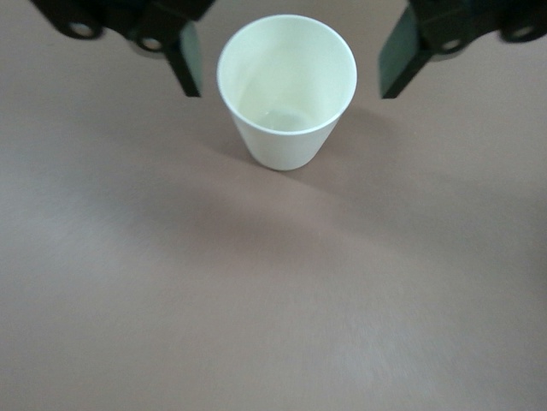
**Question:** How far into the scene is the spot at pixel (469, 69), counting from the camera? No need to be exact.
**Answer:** 27 centimeters.

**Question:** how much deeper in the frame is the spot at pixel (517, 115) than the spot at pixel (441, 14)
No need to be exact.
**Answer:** 18 centimeters.

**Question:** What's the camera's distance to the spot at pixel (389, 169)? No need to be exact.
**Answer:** 25 centimeters.

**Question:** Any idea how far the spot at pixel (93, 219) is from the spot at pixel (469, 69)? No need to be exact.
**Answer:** 32 centimeters.

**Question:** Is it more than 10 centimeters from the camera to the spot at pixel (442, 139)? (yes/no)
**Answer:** Yes.

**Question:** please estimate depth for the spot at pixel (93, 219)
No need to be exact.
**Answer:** 25 centimeters.

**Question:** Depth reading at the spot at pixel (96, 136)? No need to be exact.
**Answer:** 26 centimeters.

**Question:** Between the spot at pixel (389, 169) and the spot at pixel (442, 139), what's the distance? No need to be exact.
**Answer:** 5 centimeters.

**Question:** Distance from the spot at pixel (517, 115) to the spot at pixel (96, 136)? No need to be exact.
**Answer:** 34 centimeters.

